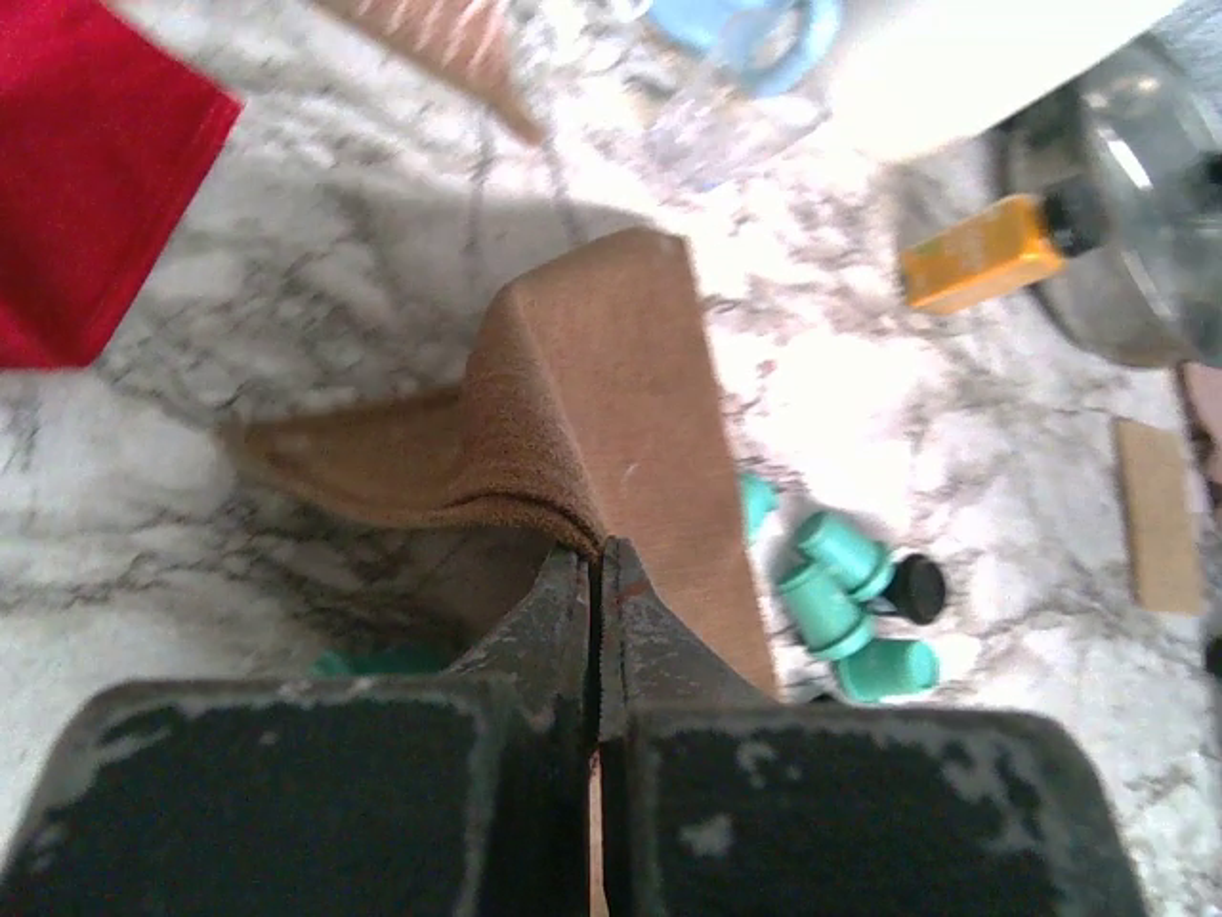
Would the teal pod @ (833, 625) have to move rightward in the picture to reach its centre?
No.

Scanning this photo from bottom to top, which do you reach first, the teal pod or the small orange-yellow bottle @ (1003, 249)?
The teal pod.

